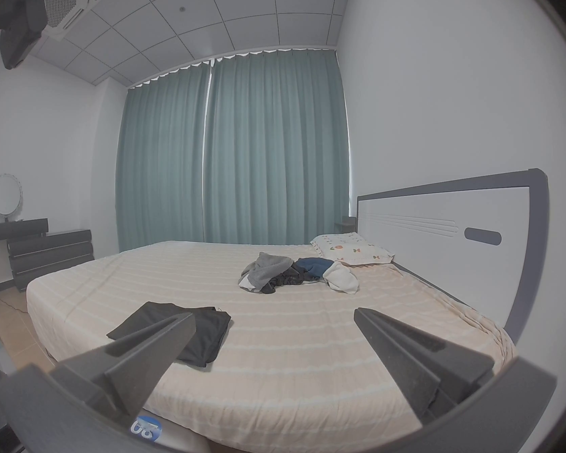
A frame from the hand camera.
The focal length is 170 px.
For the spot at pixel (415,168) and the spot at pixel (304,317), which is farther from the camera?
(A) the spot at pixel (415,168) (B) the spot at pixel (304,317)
(A)
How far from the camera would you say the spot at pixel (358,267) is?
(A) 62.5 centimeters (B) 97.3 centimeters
(B)
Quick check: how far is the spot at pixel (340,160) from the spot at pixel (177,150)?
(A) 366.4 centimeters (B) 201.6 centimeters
(B)
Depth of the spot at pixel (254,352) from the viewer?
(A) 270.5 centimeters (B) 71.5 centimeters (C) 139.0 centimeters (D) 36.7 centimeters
(D)
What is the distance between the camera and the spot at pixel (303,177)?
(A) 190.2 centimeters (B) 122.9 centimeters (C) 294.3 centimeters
(A)
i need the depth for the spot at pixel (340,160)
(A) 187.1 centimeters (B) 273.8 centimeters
(A)
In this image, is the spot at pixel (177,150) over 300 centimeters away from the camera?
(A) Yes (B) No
(B)
